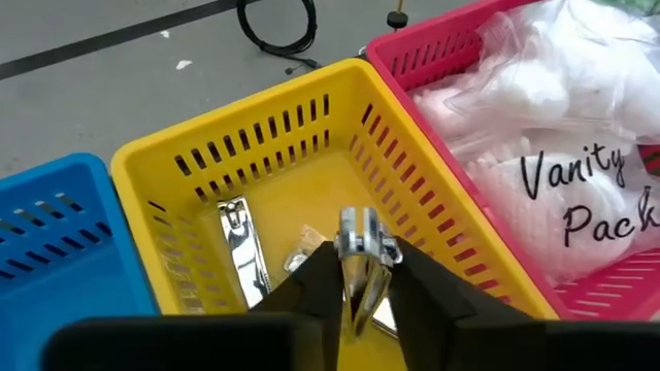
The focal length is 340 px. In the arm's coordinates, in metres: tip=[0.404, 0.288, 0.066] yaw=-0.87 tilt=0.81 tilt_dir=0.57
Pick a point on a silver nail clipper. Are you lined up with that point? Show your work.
Silver nail clipper: pixel (359, 253)
Where the gripper would land, going straight down: (363, 247)
Offset right in the picture ≈ -0.006 m
Offset up in the picture ≈ -0.007 m
Picture right, in the arm's axes = (cos(yaw), sin(yaw)) = (cos(-0.87), sin(-0.87)) = (0.645, -0.764)
Picture up, in the arm's axes = (-sin(yaw), cos(yaw)) = (0.764, 0.645)
Move = offset right * picture right + offset up * picture up = -0.006 * (0.645, -0.764) + (-0.007) * (0.764, 0.645) = (-0.009, 0.000) m
New position = tip + move = (0.404, 0.288) + (-0.009, 0.000) = (0.395, 0.288) m
Length of the move = sqrt((-0.009)^2 + 0.000^2) = 0.009 m
Lined up (within 0.02 m)? 0.009 < 0.02, so yes
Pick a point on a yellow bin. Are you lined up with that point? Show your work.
Yellow bin: pixel (206, 155)
Where the gripper would land, going straight down: (363, 247)
Offset right in the picture ≈ -0.062 m
Offset up in the picture ≈ 0.047 m
Picture right, in the arm's axes = (cos(yaw), sin(yaw)) = (cos(-0.87), sin(-0.87)) = (0.645, -0.764)
Picture up, in the arm's axes = (-sin(yaw), cos(yaw)) = (0.764, 0.645)
Move = offset right * picture right + offset up * picture up = -0.062 * (0.645, -0.764) + 0.047 * (0.764, 0.645) = (-0.004, 0.078) m
New position = tip + move = (0.404, 0.288) + (-0.004, 0.078) = (0.400, 0.366) m
Length of the move = sqrt((-0.004)^2 + 0.078^2) = 0.078 m
Lined up (within 0.02 m)? 0.078 >= 0.02, so no
